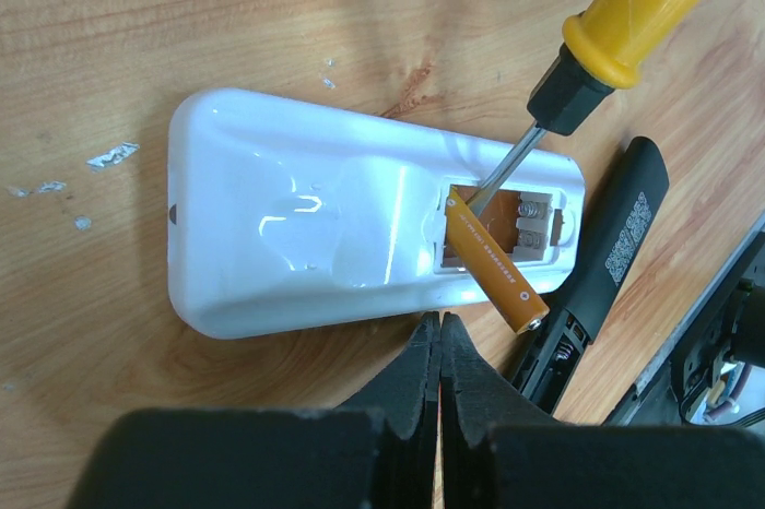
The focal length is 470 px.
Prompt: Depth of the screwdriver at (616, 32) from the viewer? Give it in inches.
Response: 3.5 inches

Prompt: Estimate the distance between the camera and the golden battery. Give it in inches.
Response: 4.5 inches

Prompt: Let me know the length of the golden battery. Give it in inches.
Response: 1.5 inches

